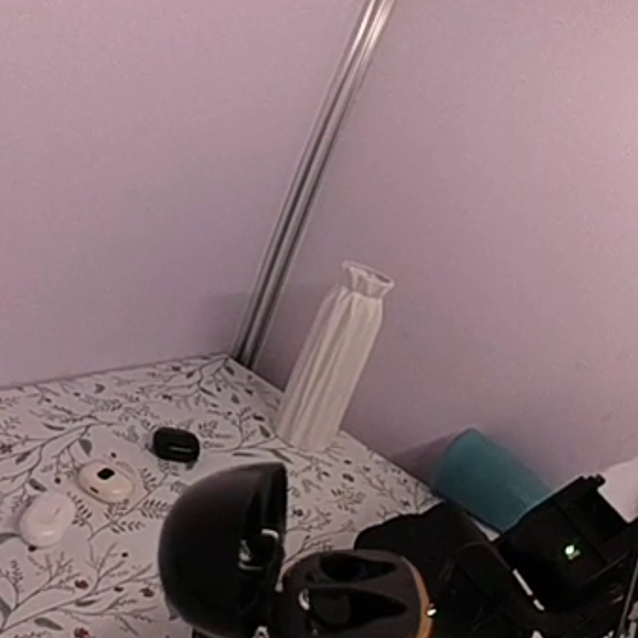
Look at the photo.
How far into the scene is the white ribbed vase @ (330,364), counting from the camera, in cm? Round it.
78 centimetres
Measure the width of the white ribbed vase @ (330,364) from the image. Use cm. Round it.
8 centimetres
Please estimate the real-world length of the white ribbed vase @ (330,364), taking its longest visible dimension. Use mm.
247 millimetres
